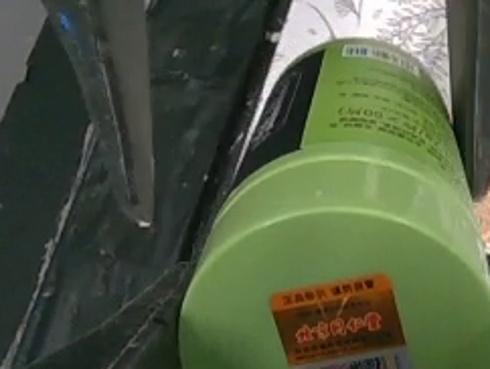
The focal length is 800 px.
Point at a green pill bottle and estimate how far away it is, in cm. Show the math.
Position in the image: (341, 327)
Edges: (185, 302), (477, 228)
Size in the image = √((477 − 185)² + (302 − 228)²) = 301 px
Real size ≈ 4.5 cm
Depth = focal length × real size ÷ size in the image = 800 × 4.5 ÷ 301 = 12.0 cm
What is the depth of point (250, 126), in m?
0.389
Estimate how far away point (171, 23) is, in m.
0.414
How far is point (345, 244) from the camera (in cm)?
11.2
